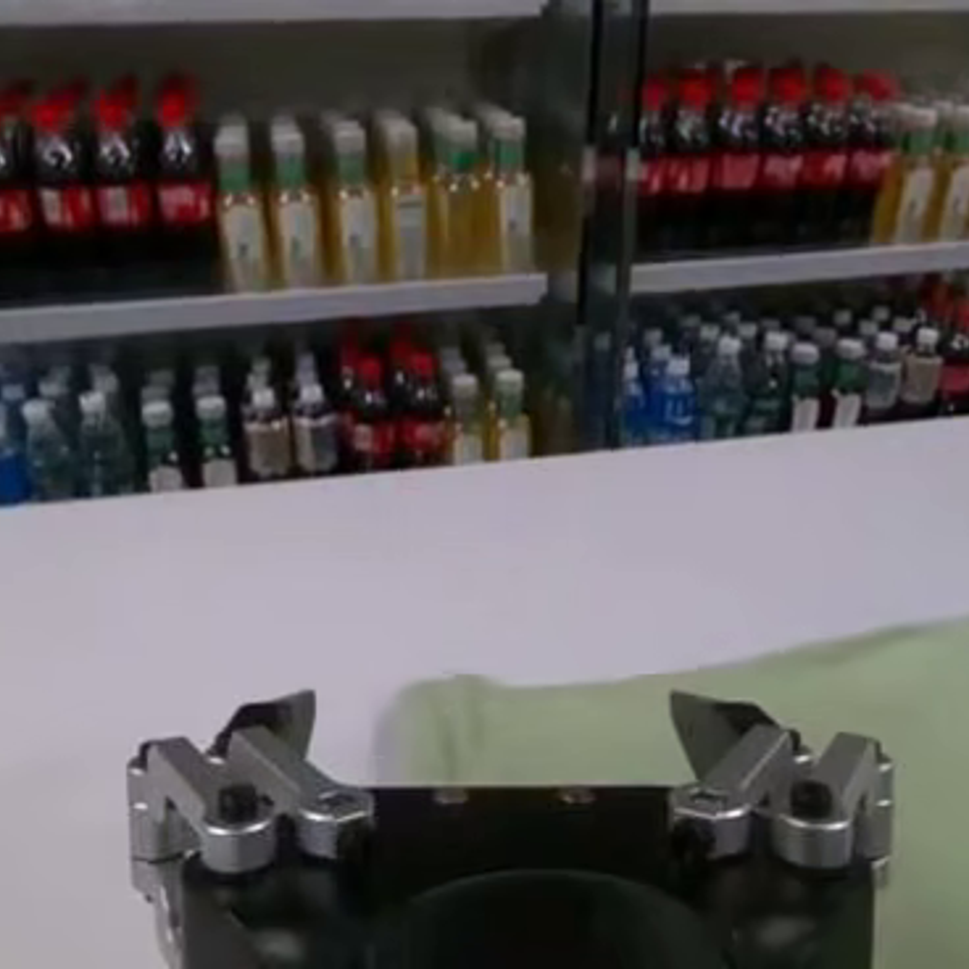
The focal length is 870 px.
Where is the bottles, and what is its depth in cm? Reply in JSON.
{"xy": [251, 219], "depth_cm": 110.4}
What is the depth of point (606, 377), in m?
1.194
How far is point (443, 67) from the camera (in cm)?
134.7
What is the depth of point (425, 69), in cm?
134.4
